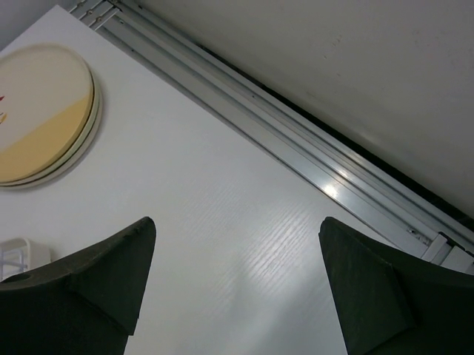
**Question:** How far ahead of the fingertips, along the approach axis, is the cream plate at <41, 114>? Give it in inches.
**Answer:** 9.7 inches

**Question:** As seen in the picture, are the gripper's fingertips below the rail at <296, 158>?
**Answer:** yes

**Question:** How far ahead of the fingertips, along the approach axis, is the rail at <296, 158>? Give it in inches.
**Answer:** 6.2 inches

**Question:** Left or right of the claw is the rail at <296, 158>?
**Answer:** right

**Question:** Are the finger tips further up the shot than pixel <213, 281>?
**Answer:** yes

